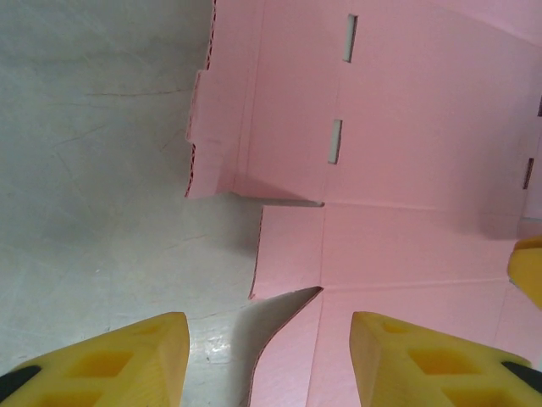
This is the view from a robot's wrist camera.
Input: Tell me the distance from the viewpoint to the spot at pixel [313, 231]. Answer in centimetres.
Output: 15.4
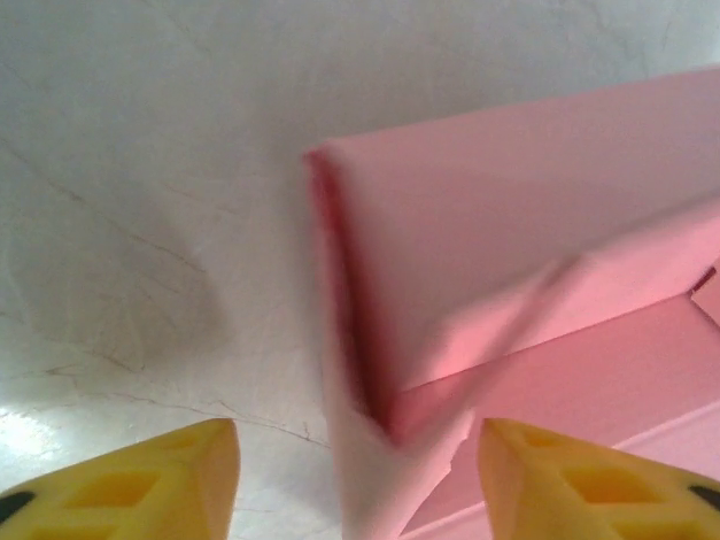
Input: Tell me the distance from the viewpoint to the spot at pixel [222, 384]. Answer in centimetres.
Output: 11.2
